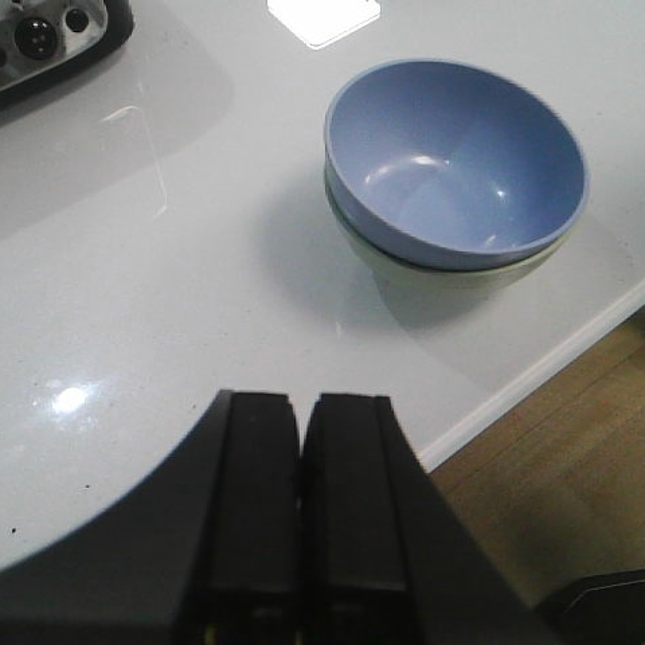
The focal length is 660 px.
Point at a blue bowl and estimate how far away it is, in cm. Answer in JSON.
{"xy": [454, 171], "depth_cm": 38.8}
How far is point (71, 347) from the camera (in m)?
0.367
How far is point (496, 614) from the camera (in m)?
0.068
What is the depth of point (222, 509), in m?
0.084
